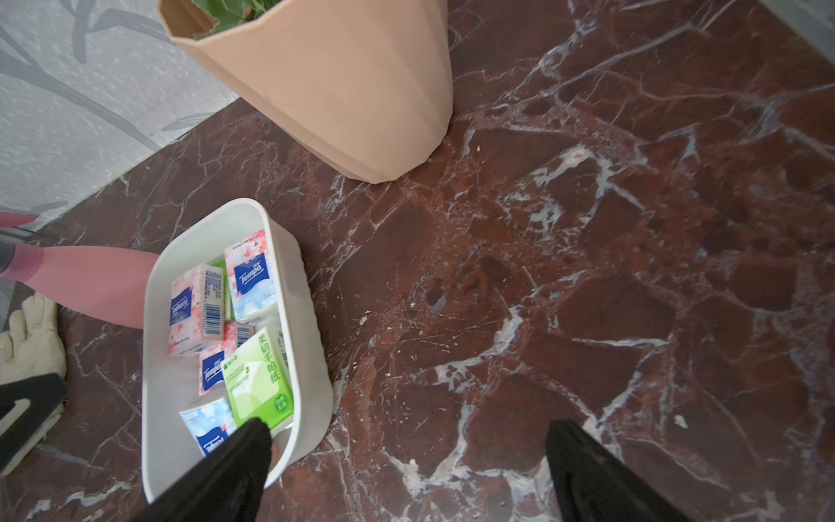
Query: If you convert top-origin pixel y to y-up coordinates using y' = height - y, which has the larger y', the green packet located at (259, 388) or the pink bottle located at (94, 279)?
Result: The pink bottle
Query: If I drag the pink bottle located at (94, 279) straight away from the green packet located at (259, 388), which way does it move in the image, left or right?
Result: Left
Query: If motion from the green packet located at (259, 388)'s position to the pink bottle located at (94, 279)'s position continued one more equal step, would it end up to the right or left of the pink bottle located at (94, 279)?
Result: Left
